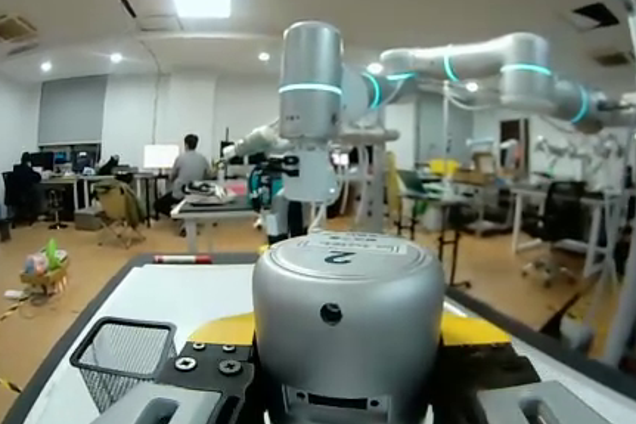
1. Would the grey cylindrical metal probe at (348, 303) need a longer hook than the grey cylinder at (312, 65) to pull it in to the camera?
No
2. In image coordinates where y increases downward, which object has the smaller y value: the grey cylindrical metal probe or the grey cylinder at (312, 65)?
The grey cylinder
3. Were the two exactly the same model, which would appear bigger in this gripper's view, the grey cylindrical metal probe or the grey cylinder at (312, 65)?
The grey cylindrical metal probe
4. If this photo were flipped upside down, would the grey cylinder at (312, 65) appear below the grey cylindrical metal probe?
Yes
